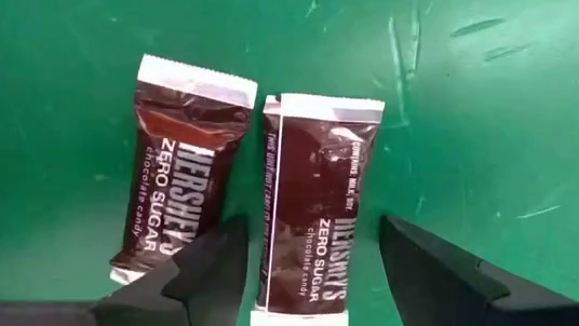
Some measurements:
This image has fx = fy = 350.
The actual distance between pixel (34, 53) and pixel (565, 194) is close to 16 cm.
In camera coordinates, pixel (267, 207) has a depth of 9 cm.
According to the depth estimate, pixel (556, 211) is 11 cm from the camera.
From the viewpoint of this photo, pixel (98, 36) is 9 cm away.
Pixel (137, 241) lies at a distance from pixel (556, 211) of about 13 cm.
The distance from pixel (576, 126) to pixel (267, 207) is 9 cm.
